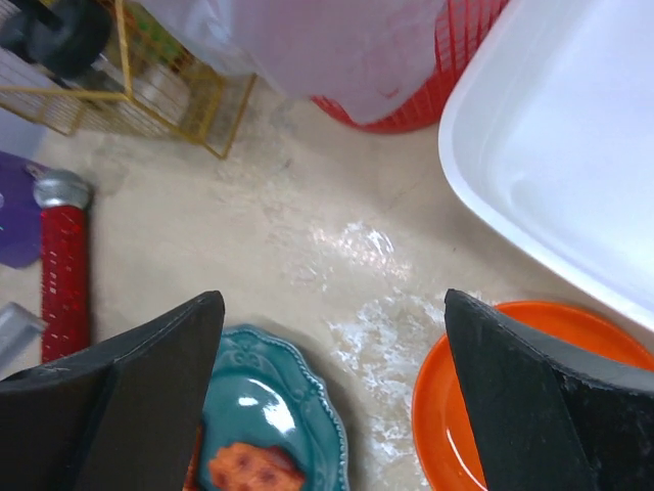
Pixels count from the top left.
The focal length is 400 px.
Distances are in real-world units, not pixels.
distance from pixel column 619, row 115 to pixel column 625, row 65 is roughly 3.8 cm
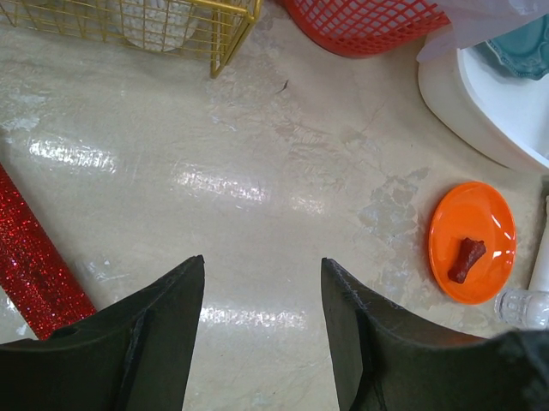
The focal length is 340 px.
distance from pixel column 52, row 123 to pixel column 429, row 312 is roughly 43.3 cm
